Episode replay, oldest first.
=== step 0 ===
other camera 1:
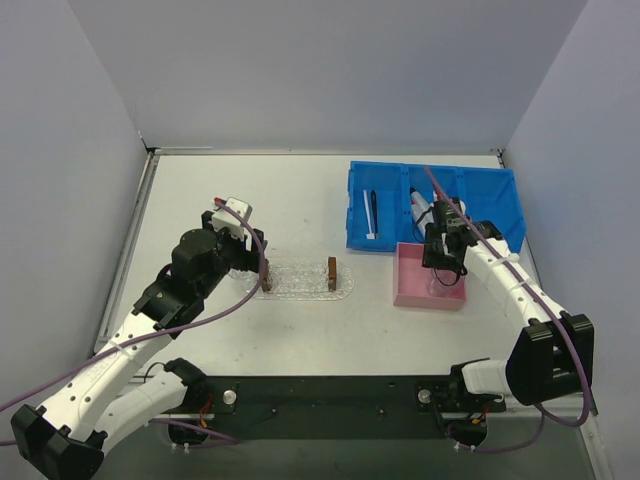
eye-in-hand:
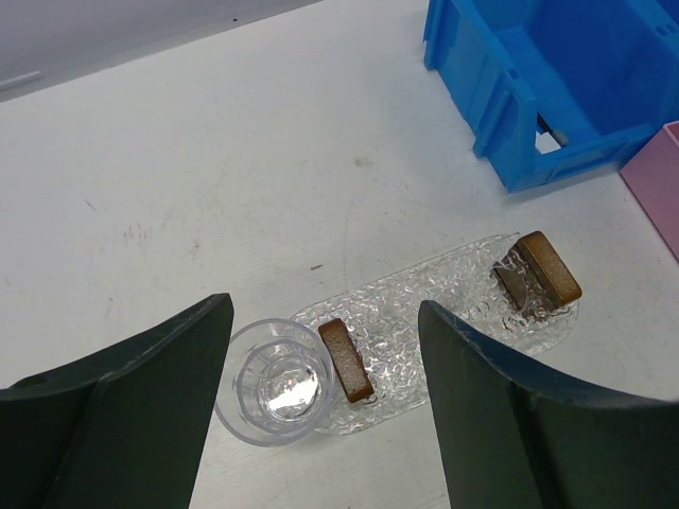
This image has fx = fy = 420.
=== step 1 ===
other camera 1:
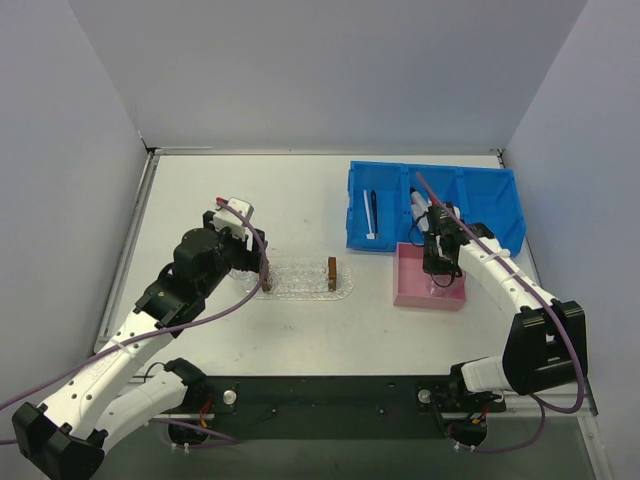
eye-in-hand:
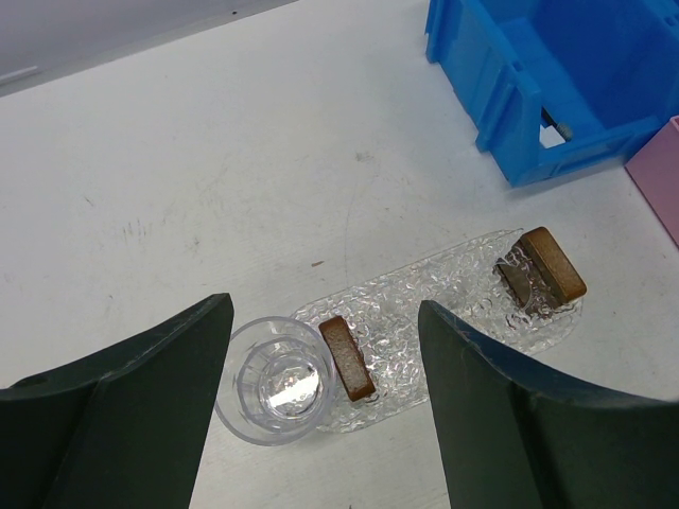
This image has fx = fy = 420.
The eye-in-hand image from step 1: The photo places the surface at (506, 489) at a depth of seven centimetres.
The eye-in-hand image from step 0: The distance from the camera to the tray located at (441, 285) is thirty-nine centimetres.
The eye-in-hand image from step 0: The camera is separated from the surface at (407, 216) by forty-two centimetres.
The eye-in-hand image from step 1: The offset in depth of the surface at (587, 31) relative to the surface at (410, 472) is nine centimetres.
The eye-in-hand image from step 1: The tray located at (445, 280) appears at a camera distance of thirty-nine centimetres.
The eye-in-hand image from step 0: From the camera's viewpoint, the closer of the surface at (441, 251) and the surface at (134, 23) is the surface at (441, 251).
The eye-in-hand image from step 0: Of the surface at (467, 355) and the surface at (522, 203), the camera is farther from the surface at (522, 203).
